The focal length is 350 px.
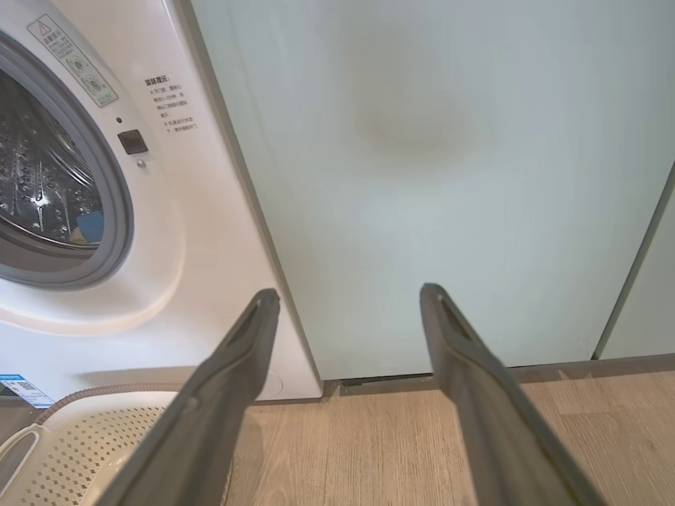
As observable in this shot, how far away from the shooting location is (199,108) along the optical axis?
0.302 metres

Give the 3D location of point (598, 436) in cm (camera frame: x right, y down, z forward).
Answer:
(38.9, 27.5, 48.7)

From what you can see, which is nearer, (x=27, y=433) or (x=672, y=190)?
(x=672, y=190)

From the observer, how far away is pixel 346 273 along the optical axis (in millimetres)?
413

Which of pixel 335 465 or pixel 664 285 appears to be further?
pixel 335 465

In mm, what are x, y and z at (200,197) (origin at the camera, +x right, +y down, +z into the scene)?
(-140, -57, 358)

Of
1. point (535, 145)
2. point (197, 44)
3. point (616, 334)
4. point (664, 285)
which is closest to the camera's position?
point (197, 44)

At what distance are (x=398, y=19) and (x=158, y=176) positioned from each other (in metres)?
0.273

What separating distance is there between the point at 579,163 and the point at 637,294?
0.224 meters

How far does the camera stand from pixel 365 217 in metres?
0.364

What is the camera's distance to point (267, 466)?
1.770ft

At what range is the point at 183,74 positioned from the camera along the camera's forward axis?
0.939ft

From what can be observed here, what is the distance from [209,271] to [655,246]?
518 millimetres

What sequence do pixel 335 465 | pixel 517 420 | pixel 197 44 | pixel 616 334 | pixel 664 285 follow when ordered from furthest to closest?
1. pixel 335 465
2. pixel 616 334
3. pixel 664 285
4. pixel 197 44
5. pixel 517 420

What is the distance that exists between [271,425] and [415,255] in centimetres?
40.8

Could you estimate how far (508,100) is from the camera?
28.9cm

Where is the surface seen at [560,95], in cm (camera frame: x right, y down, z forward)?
(19.1, -13.4, 28.3)

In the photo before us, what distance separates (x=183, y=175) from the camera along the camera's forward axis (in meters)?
0.344

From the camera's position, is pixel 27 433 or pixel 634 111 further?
pixel 27 433

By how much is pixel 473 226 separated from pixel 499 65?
157 mm

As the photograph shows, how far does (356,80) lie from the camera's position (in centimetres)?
28.5

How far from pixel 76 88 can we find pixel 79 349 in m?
0.410

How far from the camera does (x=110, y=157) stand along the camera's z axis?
358 mm
